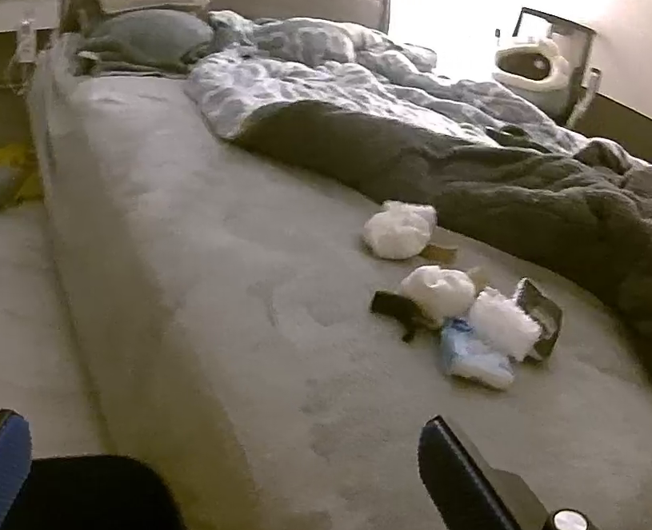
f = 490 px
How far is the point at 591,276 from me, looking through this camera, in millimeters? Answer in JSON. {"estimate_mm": 546}
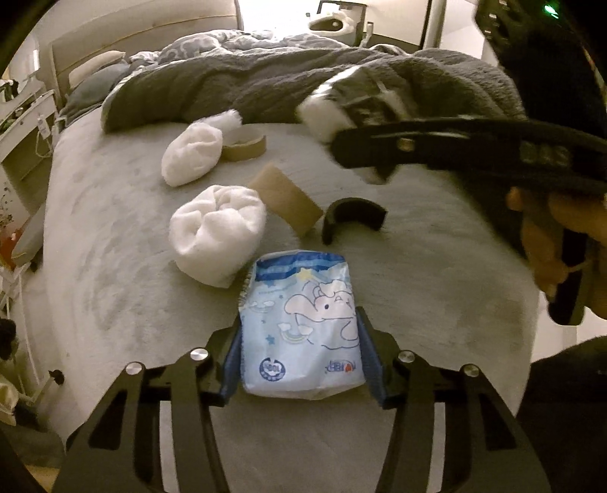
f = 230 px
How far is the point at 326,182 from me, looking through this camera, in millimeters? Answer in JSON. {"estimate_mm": 196}
